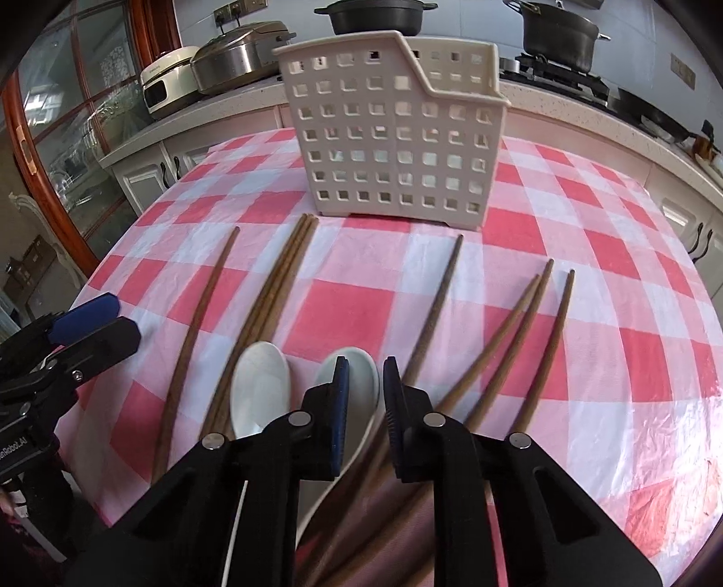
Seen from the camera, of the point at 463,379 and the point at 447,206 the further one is the point at 447,206.
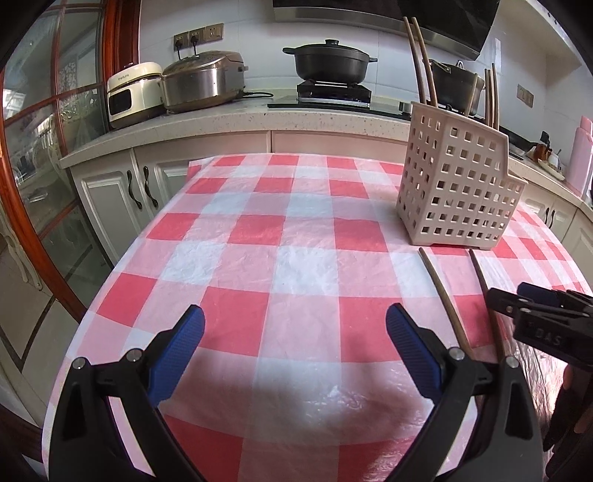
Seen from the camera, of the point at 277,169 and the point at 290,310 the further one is the point at 277,169.
